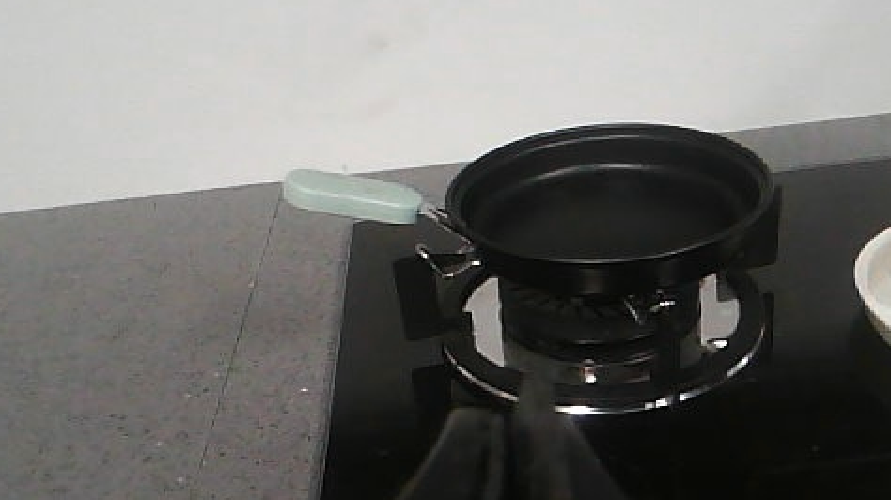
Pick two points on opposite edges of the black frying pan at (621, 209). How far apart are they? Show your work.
Actual span ≈ 21.7 cm
Edge pixels: (311, 209), (775, 209)
Apparent span = 775 - 311 = 464 px
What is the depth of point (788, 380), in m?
0.459
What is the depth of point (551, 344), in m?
0.469
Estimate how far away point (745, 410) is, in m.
0.441
